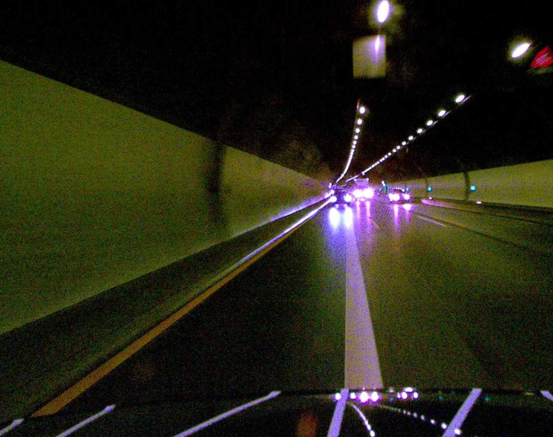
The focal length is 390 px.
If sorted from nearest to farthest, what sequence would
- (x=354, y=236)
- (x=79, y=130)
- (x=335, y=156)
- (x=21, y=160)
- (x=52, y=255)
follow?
(x=21, y=160), (x=52, y=255), (x=79, y=130), (x=354, y=236), (x=335, y=156)

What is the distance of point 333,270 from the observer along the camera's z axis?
8.08m

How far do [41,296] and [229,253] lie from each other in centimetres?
544

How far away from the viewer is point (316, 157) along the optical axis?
36712 mm

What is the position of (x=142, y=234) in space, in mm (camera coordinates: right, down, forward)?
(-2422, 284, 7980)

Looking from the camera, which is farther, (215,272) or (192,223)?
(192,223)

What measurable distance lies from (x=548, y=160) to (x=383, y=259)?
778 inches

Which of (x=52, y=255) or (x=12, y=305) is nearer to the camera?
(x=12, y=305)

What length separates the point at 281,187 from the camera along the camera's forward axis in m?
23.5

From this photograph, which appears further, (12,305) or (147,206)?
(147,206)

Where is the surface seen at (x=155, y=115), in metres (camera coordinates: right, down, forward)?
(-2.28, -2.04, 8.13)

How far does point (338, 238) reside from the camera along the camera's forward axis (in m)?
13.3

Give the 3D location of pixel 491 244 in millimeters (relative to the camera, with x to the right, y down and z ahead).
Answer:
(5807, 718, 9734)

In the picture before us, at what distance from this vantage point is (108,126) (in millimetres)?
6864

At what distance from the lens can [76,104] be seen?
605 cm

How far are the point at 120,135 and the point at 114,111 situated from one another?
19.1 inches

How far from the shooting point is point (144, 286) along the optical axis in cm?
734

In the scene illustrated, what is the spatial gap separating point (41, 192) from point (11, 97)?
4.03 feet

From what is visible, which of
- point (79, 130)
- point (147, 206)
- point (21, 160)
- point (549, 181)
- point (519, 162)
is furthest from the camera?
point (519, 162)

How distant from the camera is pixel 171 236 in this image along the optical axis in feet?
29.6

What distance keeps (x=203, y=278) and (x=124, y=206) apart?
74.7 inches

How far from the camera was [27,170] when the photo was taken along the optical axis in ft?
18.0

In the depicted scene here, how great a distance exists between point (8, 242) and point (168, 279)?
295 centimetres
